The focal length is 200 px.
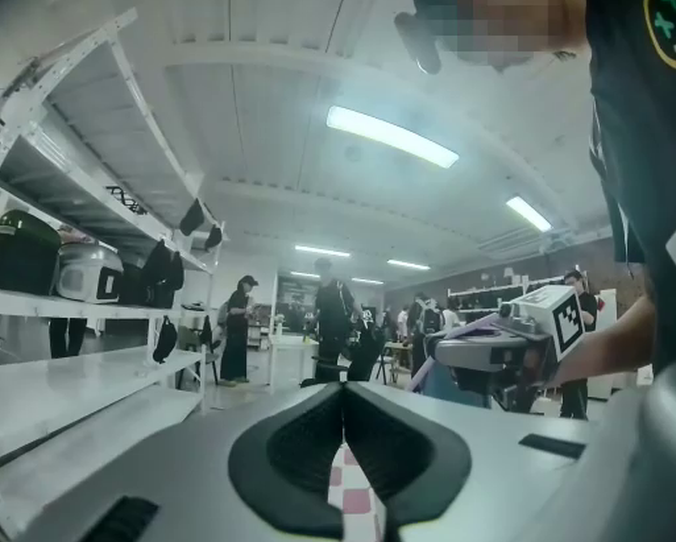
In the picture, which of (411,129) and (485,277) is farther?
(485,277)

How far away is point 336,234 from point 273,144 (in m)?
2.310

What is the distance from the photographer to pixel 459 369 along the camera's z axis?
7.78 inches

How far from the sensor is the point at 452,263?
15.449 ft

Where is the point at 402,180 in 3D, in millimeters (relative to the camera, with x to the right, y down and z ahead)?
(822, -1175, 2409)

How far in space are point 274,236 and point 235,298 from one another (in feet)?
6.990

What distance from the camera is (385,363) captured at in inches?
120.11

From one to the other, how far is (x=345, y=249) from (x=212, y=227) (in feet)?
10.847

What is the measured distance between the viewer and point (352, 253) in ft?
15.520

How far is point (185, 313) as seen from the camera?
127.8 centimetres

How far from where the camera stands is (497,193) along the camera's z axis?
223.3 centimetres

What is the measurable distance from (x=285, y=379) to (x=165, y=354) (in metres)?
2.269

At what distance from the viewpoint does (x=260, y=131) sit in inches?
70.73

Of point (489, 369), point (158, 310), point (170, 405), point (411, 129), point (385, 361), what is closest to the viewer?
point (489, 369)

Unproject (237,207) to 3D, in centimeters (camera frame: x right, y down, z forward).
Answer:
(-173.0, -112.5, 321.3)

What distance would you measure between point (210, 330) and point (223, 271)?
3.172m

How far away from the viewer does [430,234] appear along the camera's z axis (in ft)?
11.350

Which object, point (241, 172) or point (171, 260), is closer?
point (171, 260)

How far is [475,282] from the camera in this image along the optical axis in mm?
4043

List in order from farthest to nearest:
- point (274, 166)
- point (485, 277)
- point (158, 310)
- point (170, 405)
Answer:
point (485, 277) → point (274, 166) → point (170, 405) → point (158, 310)

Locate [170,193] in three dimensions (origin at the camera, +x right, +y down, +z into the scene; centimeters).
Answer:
(-119.2, -58.5, 114.9)

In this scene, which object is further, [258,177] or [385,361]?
[385,361]

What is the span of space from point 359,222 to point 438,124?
83.90 inches
